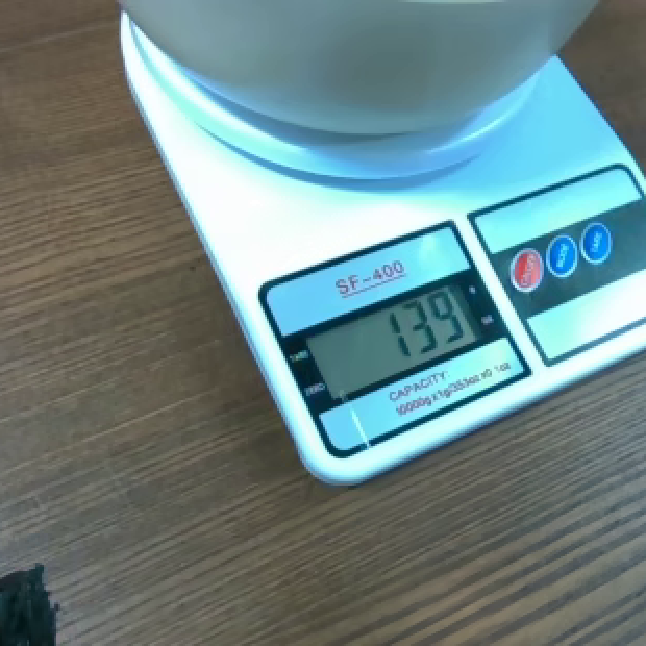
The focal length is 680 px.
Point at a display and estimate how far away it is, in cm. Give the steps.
Position in the image: (407, 334)
Edges: (381, 309), (405, 369)
Span in the image = √((405 - 381)² + (369 - 309)²) = 65 px
Real span ≈ 1.9 cm
Depth = focal length × real span / span in the image = 680 × 1.9 / 65 = 19.9 cm
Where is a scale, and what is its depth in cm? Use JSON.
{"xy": [453, 263], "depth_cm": 21.1}
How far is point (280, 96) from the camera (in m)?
0.171
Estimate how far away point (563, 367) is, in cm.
21.0
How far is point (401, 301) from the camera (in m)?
0.203
